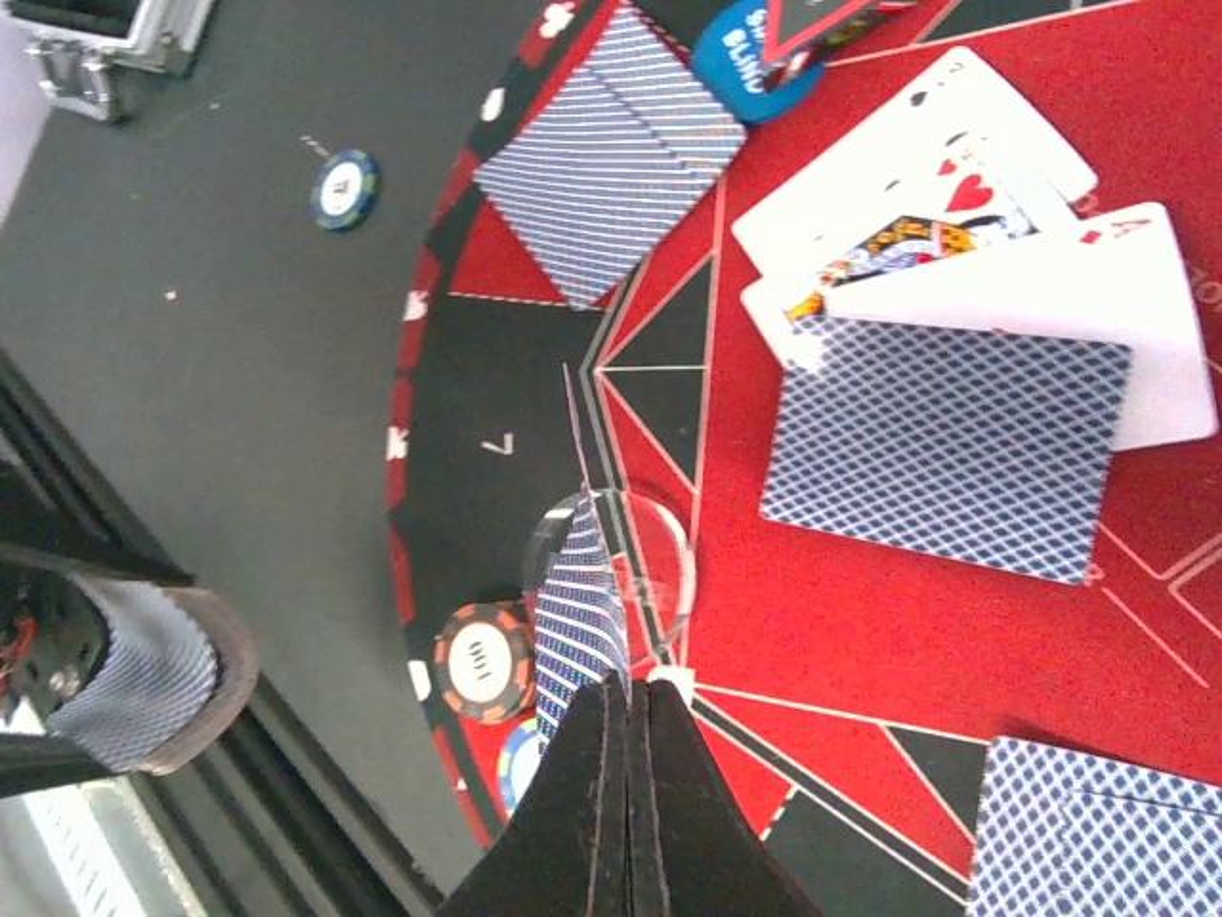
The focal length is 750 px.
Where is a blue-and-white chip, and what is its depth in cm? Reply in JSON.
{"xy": [346, 190], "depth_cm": 35.3}
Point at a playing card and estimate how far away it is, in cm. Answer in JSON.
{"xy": [1110, 281], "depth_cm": 18.9}
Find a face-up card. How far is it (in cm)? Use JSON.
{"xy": [957, 106], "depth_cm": 21.8}
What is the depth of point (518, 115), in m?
0.307
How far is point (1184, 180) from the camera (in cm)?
19.0
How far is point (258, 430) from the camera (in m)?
0.364
